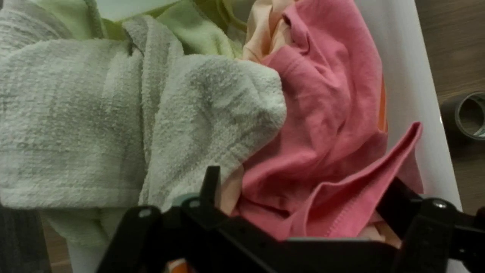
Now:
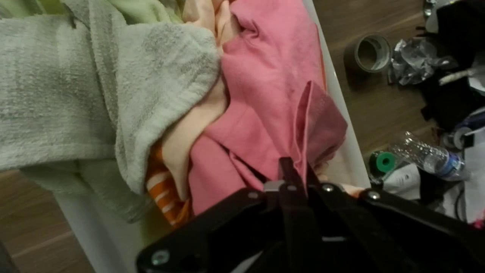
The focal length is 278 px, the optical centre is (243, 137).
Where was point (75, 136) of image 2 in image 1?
[99, 178]
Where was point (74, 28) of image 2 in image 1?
[130, 55]
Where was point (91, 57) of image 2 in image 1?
[138, 87]
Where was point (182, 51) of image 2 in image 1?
[239, 94]
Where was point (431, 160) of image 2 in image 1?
out of view
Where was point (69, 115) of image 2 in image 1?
[100, 153]
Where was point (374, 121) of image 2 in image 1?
[474, 197]
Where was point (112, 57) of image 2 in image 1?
[160, 90]
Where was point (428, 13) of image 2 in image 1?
out of view
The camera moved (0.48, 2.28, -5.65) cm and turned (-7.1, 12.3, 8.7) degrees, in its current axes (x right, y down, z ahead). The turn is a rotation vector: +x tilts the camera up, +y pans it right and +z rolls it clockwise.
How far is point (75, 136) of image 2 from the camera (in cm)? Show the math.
Match in image 1: (99, 178)
Lens distortion: small
Without the rotation = (99, 178) rotated by (7.1, -12.3, -8.7) degrees = (23, 176)
Shift in x = 23 - 75 = -52 px
Pixels from centre = 23 - 243 = -220 px
Depth = (focal length * move right - pixels from centre * move ahead) / shift = (278 * 0.48 - (-220) * (-5.65)) / (-52) = (133.44 - 1243) / (-52) = -1109.56 / (-52) = 21.3 cm
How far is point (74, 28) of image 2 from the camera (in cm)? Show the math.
Match in image 1: (130, 55)
Lens distortion: small
Without the rotation = (130, 55) rotated by (7.1, -12.3, -8.7) degrees = (28, 29)
Shift in x = 28 - 74 = -46 px
Pixels from centre = 28 - 243 = -215 px
Depth = (focal length * move right - pixels from centre * move ahead) / shift = (278 * 0.48 - (-215) * (-5.65)) / (-46) = (133.44 - 1214.75) / (-46) = -1081.31 / (-46) = 23.5 cm
